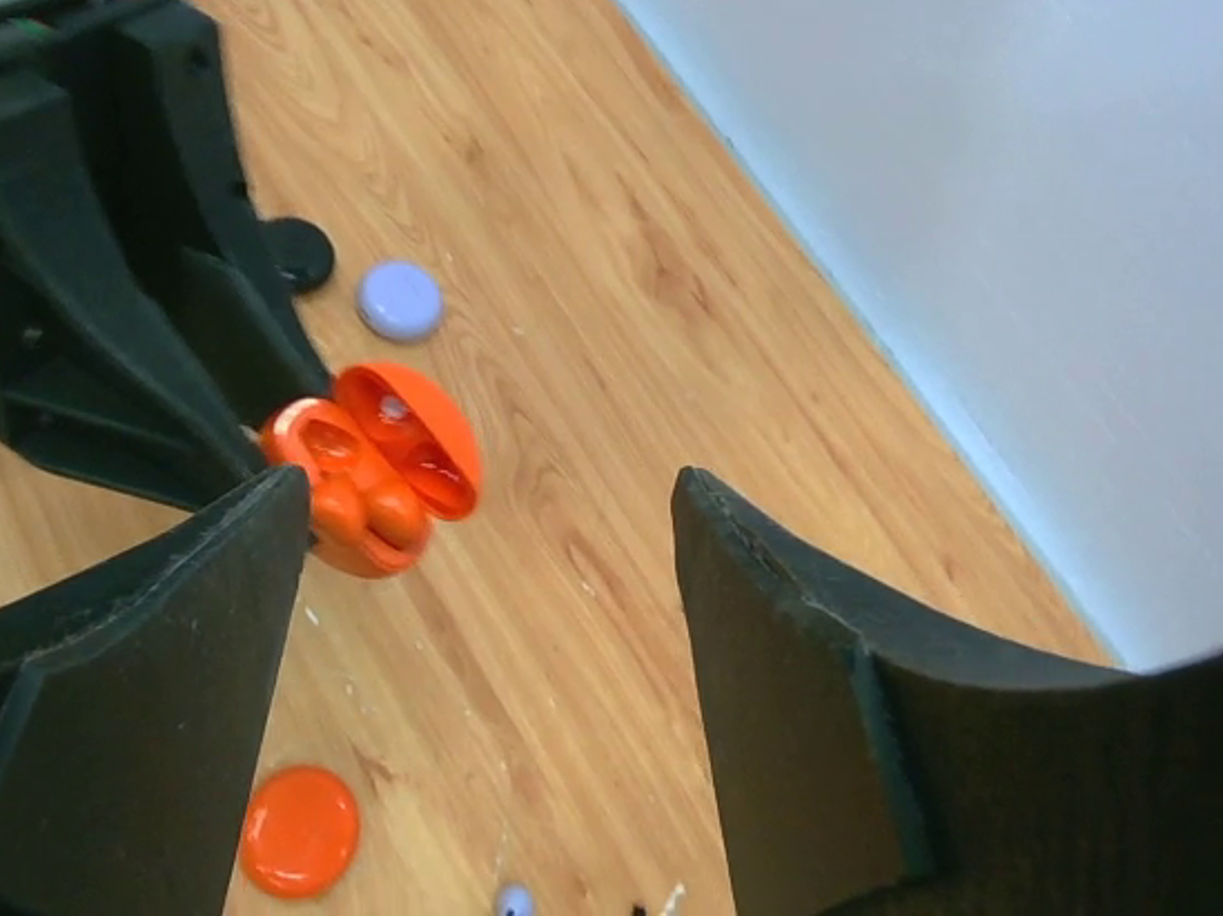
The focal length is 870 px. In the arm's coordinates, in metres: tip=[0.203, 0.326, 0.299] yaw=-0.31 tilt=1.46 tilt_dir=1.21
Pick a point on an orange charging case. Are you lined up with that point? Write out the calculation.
Orange charging case: at (386, 449)
Going straight down, the gripper lands at: (237, 757)
Gap right in the picture ≈ -0.004 m
Gap up in the picture ≈ 0.038 m
Picture right, in the arm's axes = (cos(yaw), sin(yaw)) = (cos(-0.31), sin(-0.31)) = (0.952, -0.305)
Picture up, in the arm's axes = (-sin(yaw), cos(yaw)) = (0.305, 0.952)
Move = gap right * picture right + gap up * picture up = -0.004 * (0.952, -0.305) + 0.038 * (0.305, 0.952) = (0.008, 0.037) m
Target = tip + move = (0.203, 0.326) + (0.008, 0.037) = (0.211, 0.363) m
Distance to move = sqrt(0.008^2 + 0.037^2) = 0.038 m
Lined up (within 0.02 m)? 0.038 >= 0.02, so no
